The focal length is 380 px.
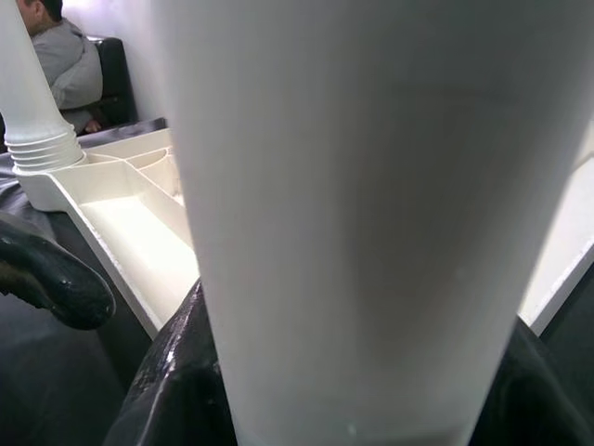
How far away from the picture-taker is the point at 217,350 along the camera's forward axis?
0.064m

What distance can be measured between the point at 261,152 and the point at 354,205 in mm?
15

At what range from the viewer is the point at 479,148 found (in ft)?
0.158

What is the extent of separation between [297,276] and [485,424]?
0.043 m

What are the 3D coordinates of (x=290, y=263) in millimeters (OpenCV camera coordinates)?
(-1, 7, 57)

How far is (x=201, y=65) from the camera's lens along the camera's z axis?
1.99 inches

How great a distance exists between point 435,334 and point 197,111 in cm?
5.0

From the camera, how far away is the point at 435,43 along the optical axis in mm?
43

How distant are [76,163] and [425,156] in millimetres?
416

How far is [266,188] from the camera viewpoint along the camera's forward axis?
0.175ft

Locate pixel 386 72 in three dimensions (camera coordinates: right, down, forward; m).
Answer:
(0.011, -0.017, 0.044)

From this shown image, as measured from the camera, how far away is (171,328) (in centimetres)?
6.6

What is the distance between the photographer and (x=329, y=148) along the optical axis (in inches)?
1.90

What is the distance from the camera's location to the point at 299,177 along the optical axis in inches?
2.01

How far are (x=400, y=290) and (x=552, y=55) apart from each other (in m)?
0.036

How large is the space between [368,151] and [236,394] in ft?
0.153

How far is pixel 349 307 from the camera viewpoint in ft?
0.191

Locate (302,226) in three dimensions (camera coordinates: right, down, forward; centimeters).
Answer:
(0.1, 0.1, 5.4)
